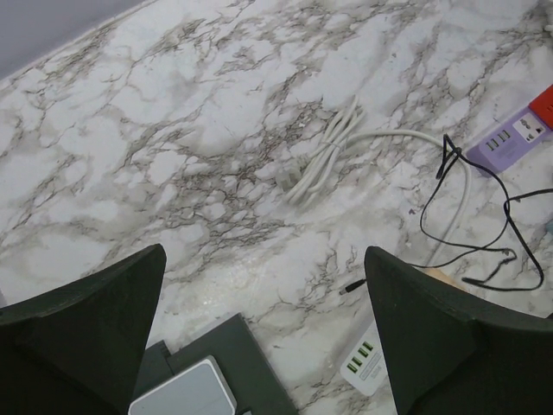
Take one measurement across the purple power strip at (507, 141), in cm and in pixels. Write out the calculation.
Real size ≈ 5.1 cm
Edges: (496, 128), (520, 157)
Size in the image = √((520 − 496)² + (157 − 128)²) = 38 px
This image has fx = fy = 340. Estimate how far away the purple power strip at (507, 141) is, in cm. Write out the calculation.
Distance from the camera = focal length × real size ÷ size in the image = 340 × 5.1 ÷ 38 = 45.6 cm
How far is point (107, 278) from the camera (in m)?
0.10
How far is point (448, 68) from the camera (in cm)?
51.3
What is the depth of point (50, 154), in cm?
47.8
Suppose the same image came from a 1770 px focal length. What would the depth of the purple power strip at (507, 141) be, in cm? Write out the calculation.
Distance from the camera = focal length × real size ÷ size in the image = 1770 × 5.1 ÷ 38 = 237.6 cm
